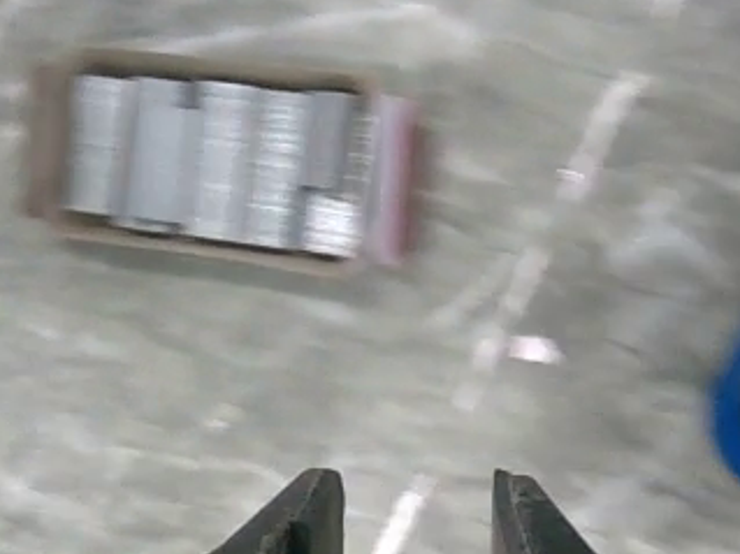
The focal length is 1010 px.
What distance is the staples @ [219, 163] from the camera at, in centimeters?
23.1
how far away is the spot at pixel [671, 314] from the camera in this shot
Use centimeters.
21.5
how far away is the spot at pixel [404, 198] from the staples @ [219, 163]
Use centimeters.
4.2
